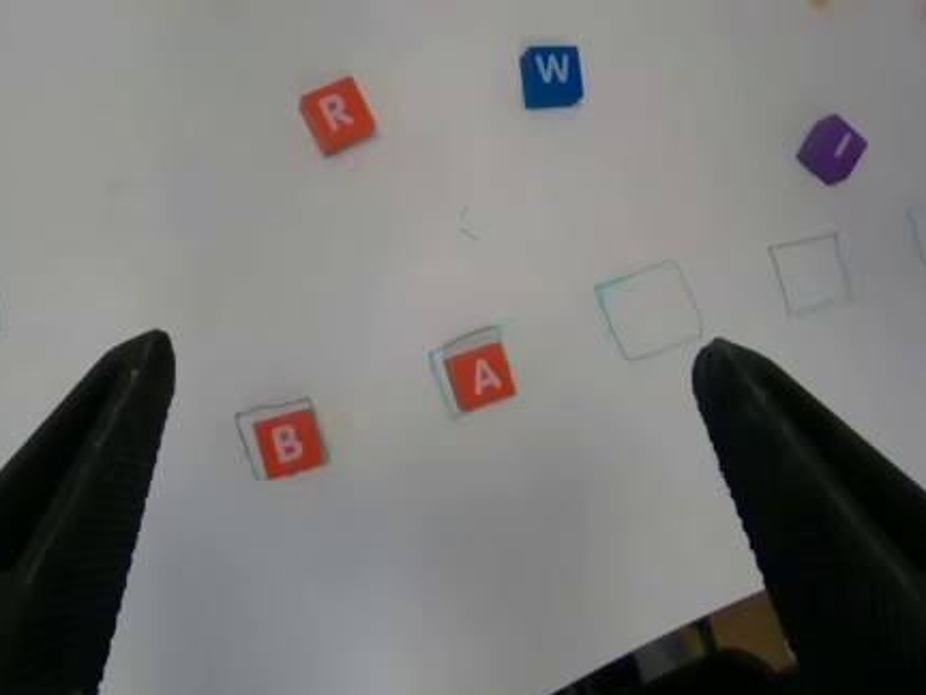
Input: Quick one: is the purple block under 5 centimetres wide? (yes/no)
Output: Yes.
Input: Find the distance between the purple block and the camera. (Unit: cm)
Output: 42.1 centimetres.
